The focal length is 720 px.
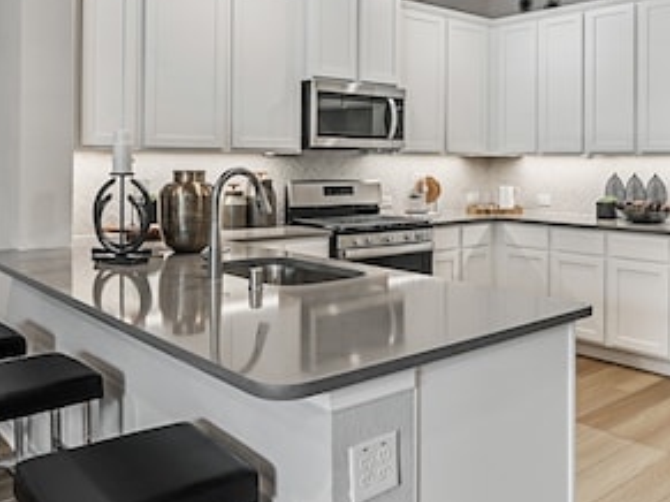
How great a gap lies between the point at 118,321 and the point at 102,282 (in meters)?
0.62

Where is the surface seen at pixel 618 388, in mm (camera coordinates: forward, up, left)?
(4129, -801, -1664)

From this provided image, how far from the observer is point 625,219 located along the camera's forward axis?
4617mm

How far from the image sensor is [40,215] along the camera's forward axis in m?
3.52

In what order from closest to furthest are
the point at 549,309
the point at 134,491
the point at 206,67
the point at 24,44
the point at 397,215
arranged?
the point at 134,491 → the point at 549,309 → the point at 24,44 → the point at 206,67 → the point at 397,215

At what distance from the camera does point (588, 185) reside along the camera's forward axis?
5.19 m

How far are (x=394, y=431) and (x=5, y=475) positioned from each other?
2.36 m

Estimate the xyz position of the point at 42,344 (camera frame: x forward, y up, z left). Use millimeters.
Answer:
(3209, -354, 1147)

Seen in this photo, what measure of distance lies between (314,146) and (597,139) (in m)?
1.95

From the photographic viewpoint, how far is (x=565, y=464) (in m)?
2.04

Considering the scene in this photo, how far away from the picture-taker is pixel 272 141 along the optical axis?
14.3ft

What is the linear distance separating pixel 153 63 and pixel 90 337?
1.72 m

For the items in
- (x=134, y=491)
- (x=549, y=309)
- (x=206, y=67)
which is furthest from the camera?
(x=206, y=67)

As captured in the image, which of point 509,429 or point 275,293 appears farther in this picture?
point 275,293

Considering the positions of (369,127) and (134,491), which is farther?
(369,127)

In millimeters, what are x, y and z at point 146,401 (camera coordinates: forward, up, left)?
(2373, -441, 548)

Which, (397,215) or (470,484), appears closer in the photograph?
(470,484)

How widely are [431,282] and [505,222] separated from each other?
287 centimetres

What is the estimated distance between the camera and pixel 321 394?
58.8 inches

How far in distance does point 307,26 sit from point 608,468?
2.95 meters

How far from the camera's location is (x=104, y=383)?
2.64m

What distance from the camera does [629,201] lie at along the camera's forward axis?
470 centimetres

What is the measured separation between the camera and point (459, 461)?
177 centimetres
